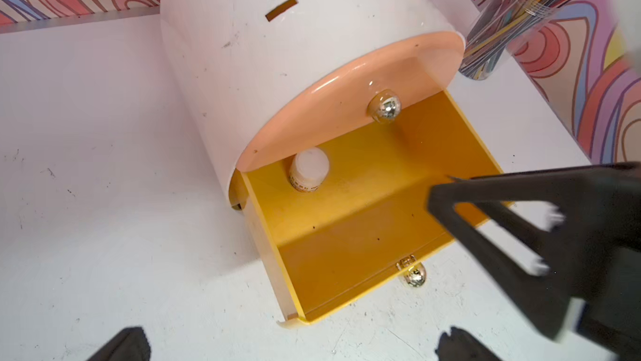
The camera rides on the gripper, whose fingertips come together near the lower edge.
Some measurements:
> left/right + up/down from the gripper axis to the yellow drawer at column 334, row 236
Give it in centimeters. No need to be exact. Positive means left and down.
-4, 10
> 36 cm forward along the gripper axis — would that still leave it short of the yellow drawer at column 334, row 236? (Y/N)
N
